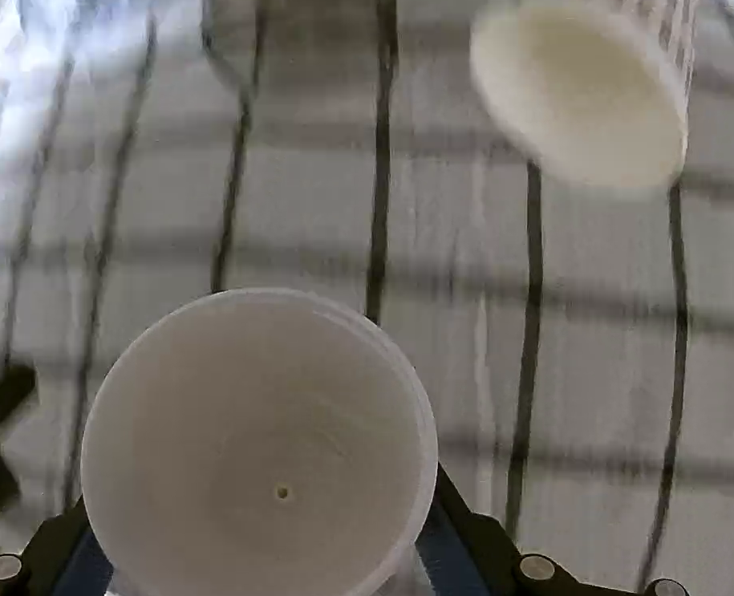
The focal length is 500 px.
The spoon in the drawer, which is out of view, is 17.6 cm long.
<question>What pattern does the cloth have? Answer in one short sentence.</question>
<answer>The cloth has a check pattern of dark lines on a pale background.</answer>
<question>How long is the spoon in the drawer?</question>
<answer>17.6 cm</answer>
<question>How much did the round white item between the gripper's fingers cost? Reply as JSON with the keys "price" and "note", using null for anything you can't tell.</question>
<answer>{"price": null, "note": "The price can't be told from the photo."}</answer>
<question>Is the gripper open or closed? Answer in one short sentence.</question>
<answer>The gripper's fingers are apart, with a round white object between them, so it is not fully closed.</answer>
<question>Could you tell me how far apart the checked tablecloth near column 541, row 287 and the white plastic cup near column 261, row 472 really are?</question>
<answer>0.116 m</answer>
